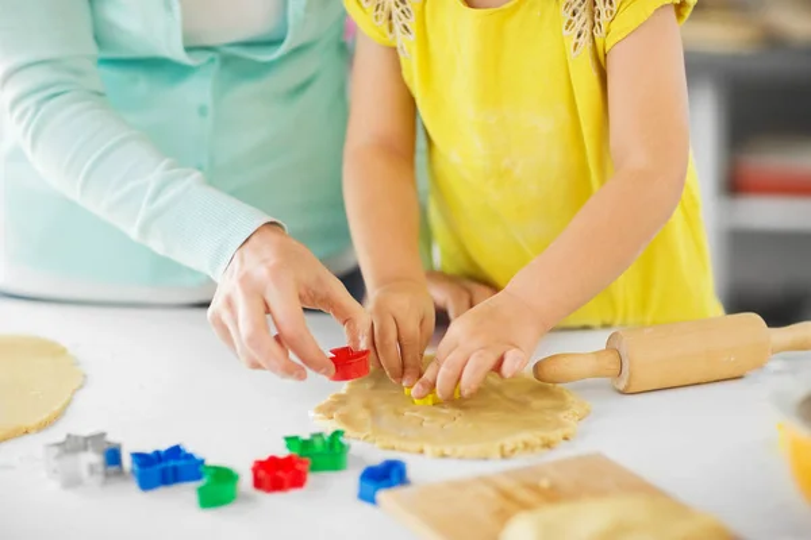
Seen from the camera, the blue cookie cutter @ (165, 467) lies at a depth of 1.28 metres.
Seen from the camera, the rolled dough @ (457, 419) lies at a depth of 1.40 metres.
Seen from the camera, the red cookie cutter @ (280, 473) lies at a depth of 1.27 metres.
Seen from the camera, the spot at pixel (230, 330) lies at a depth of 1.44 metres.
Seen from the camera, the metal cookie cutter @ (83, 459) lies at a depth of 1.28 metres.
